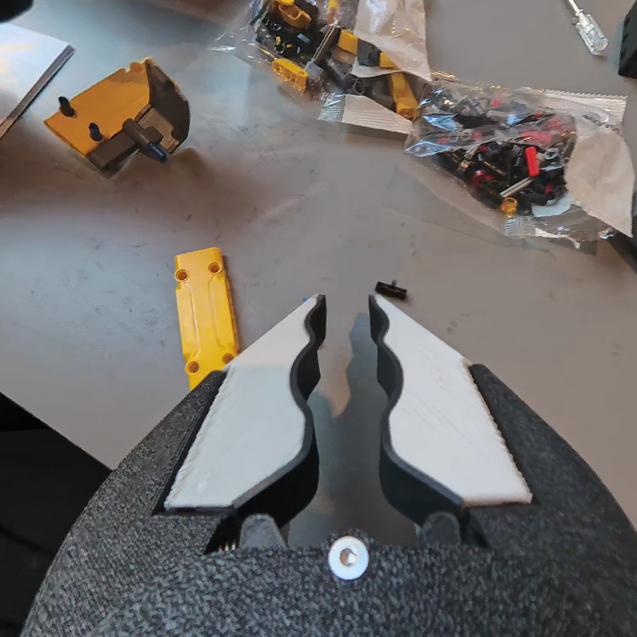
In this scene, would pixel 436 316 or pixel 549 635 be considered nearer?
pixel 549 635

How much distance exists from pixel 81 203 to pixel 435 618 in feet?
0.804

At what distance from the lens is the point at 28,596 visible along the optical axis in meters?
0.225

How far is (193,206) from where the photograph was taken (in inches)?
8.11

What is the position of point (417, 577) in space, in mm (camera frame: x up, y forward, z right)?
(-37, 46, 14)

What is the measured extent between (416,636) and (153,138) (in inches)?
9.60

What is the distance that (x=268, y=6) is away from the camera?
0.229m

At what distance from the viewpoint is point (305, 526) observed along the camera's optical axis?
145mm

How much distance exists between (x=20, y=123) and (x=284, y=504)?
0.283m

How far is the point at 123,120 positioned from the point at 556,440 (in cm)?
25.4

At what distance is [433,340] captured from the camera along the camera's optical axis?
0.342 ft

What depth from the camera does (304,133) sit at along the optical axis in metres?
0.218

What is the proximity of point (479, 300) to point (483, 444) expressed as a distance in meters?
0.120

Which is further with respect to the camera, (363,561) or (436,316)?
(436,316)

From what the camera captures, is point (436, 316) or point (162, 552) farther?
point (436, 316)

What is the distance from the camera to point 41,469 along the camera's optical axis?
0.267 metres

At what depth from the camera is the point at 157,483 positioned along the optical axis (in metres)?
0.068

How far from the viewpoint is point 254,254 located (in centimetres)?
19.3

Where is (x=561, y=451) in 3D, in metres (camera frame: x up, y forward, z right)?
(-0.028, 0.067, 0.051)

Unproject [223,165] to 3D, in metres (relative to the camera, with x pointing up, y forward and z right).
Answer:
(0.088, 0.214, -0.053)

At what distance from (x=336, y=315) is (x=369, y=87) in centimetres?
14.8
